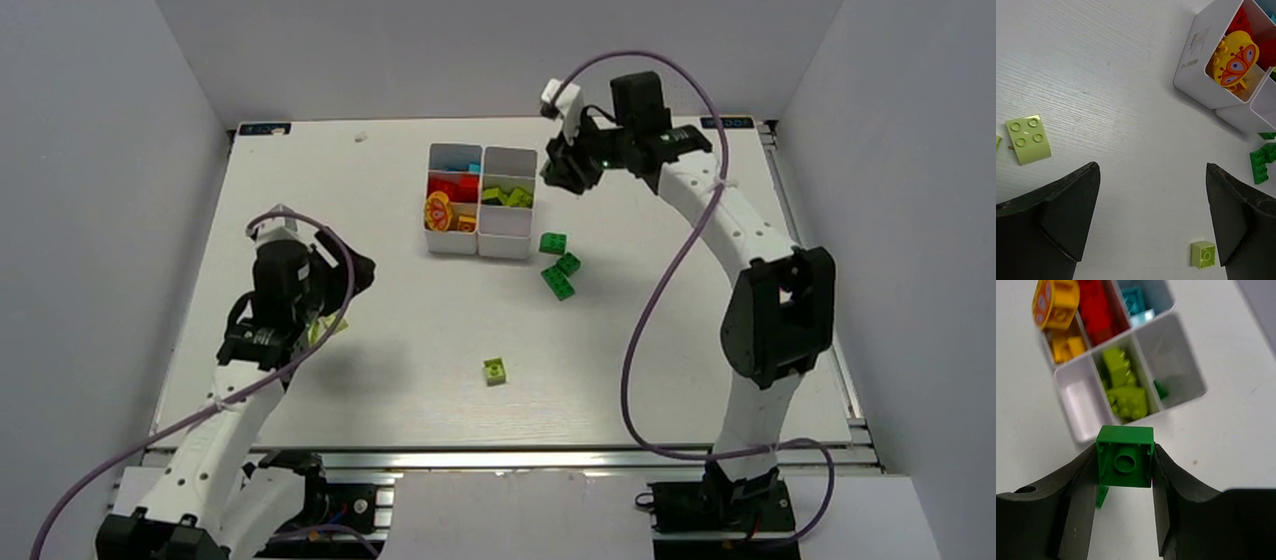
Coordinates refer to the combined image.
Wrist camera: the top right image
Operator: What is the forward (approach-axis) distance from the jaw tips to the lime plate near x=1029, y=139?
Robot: The approach depth from the fingertips to the lime plate near x=1029, y=139 is about 6.6 cm.
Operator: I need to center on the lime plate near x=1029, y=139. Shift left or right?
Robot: To bring the tool in line with the lime plate near x=1029, y=139, nudge it left.
